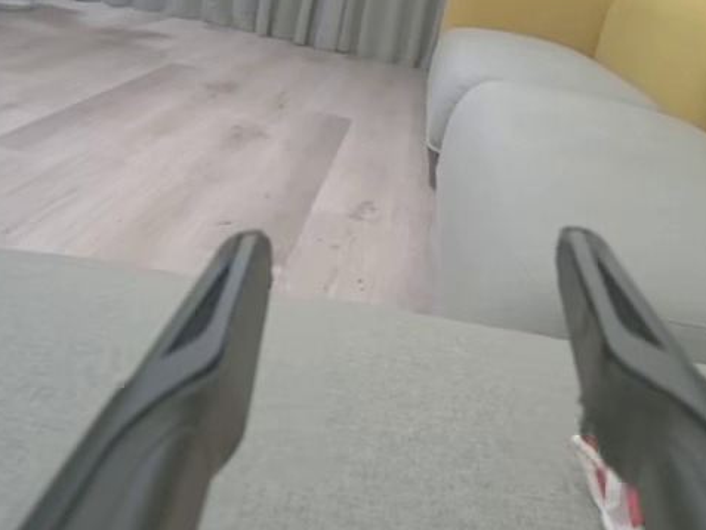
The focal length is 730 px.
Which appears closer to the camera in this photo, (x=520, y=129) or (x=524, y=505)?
(x=524, y=505)

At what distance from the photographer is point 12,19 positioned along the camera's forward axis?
284.9 centimetres

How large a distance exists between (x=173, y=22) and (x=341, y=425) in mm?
3451

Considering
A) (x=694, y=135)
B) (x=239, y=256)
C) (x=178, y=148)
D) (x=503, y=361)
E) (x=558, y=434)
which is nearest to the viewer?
(x=239, y=256)

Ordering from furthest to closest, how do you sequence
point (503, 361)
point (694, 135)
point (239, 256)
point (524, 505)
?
point (694, 135)
point (503, 361)
point (524, 505)
point (239, 256)

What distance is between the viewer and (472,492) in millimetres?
307

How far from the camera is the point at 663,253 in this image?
69.2 centimetres

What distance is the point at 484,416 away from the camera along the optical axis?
360mm

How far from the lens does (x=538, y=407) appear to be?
375 millimetres

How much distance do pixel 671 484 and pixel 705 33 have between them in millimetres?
1932

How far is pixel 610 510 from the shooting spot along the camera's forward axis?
0.990 ft

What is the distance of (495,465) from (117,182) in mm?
1356

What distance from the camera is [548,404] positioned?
1.248 ft

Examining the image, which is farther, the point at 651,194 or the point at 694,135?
the point at 694,135

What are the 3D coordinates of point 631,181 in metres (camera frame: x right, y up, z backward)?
(0.350, 0.105, -0.885)

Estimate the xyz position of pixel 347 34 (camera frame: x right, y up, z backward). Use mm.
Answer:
(-33, 1173, -3605)

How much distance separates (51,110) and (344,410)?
1796 mm

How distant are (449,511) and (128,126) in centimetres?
175.6

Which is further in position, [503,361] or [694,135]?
[694,135]

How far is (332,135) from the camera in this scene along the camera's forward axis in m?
2.19

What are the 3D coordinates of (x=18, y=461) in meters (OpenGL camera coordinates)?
(-0.127, -0.074, -0.292)

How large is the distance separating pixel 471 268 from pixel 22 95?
1603 millimetres

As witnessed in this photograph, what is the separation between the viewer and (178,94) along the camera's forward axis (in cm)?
227.2
